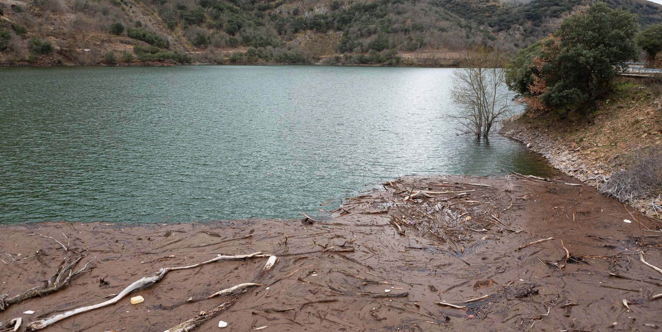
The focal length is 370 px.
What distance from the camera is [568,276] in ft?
38.8

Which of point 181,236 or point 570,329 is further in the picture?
point 181,236

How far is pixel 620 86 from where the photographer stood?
100 feet

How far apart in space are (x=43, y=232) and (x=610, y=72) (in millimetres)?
37663

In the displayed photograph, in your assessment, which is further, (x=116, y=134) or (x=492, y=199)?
(x=116, y=134)

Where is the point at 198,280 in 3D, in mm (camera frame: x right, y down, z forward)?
(-4246, 3655, 11703)

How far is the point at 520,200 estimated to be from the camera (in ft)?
62.2

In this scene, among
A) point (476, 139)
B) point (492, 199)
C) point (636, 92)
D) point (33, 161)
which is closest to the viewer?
point (492, 199)

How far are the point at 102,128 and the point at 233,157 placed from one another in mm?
15827

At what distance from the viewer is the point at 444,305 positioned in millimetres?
10445

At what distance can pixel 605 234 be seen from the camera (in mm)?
14984

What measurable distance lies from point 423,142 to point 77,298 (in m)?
28.0

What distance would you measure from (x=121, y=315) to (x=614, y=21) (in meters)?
36.4

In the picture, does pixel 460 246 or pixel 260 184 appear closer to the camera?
pixel 460 246

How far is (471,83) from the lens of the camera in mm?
33938

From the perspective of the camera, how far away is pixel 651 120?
24.0m

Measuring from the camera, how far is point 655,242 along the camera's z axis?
1377cm

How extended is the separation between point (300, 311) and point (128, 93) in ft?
181

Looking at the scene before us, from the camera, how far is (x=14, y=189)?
1975 cm

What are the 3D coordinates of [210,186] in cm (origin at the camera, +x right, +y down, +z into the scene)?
(-703, 121, 2127)

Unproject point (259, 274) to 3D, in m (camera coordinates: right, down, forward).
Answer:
(-2.34, 3.55, 12.00)

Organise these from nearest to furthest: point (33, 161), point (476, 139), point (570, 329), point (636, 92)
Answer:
point (570, 329)
point (33, 161)
point (636, 92)
point (476, 139)

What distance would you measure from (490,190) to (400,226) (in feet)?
24.4
